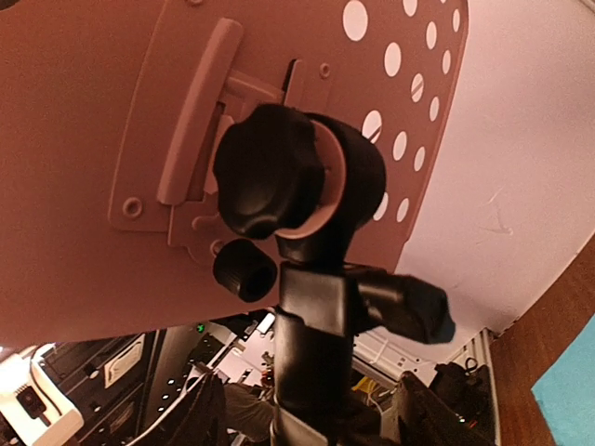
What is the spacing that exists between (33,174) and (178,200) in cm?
4.3

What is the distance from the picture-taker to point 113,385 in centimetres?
320.7

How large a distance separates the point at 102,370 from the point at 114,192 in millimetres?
4374

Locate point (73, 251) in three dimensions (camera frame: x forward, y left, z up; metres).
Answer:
(0.073, 0.064, -0.009)

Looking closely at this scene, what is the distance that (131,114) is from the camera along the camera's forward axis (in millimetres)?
71

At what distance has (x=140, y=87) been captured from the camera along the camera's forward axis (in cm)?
7.0

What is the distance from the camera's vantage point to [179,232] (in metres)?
0.093

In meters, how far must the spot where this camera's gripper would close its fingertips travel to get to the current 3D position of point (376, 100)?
0.126

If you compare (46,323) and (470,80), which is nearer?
(46,323)

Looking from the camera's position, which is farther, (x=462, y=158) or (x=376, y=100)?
(x=462, y=158)

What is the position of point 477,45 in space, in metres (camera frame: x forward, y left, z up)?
(0.467, -0.331, 0.331)

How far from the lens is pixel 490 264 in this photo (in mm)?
595

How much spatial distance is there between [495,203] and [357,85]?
563mm

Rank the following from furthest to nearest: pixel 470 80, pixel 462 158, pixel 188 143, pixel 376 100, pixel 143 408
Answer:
pixel 143 408 → pixel 462 158 → pixel 470 80 → pixel 376 100 → pixel 188 143

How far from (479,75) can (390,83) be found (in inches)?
19.46

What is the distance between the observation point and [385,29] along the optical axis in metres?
0.126

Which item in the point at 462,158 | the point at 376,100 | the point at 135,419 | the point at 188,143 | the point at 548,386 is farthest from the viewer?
the point at 135,419

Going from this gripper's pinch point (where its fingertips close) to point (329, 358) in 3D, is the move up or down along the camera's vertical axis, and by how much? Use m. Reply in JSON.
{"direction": "up", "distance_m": 0.018}

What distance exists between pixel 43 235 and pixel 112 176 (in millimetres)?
26

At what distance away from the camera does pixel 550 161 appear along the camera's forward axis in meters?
0.479

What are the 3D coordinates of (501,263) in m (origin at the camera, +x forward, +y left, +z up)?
(0.583, -0.430, -0.092)

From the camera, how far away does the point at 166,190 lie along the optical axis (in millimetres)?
84

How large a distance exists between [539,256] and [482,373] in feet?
0.896

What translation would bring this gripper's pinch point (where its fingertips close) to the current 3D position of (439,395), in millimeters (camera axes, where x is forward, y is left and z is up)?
(369, -240, -253)

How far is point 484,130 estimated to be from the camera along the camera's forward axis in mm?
518

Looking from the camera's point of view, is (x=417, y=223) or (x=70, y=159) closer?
(x=70, y=159)

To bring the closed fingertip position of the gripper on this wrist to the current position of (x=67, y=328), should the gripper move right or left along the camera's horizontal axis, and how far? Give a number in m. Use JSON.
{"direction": "left", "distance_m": 0.075}
